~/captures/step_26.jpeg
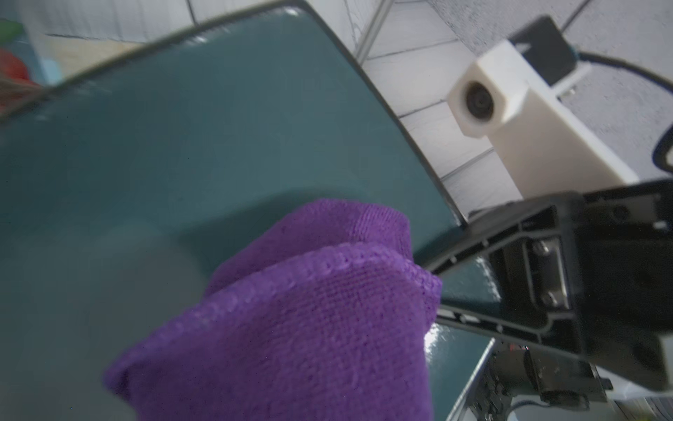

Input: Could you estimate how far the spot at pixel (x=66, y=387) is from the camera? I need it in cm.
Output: 6.9 cm
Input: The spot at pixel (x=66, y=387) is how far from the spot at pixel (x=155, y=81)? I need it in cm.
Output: 9.8 cm
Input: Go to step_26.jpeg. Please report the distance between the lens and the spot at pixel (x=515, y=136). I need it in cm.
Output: 11.7 cm
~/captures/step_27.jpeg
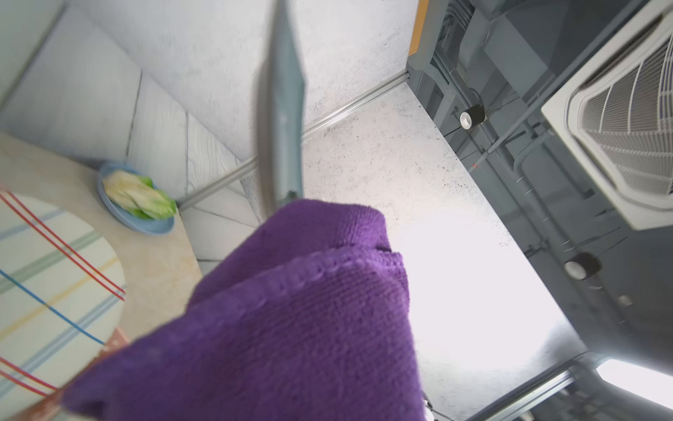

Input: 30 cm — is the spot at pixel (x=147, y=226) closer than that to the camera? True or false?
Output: false
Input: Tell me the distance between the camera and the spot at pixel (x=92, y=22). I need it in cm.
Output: 40.7 cm
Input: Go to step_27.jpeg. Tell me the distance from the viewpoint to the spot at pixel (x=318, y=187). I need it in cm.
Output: 82.4 cm
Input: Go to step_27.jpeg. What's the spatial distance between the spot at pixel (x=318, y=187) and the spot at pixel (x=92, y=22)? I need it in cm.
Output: 58.9 cm
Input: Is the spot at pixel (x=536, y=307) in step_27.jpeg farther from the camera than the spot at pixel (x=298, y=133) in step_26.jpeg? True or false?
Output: true
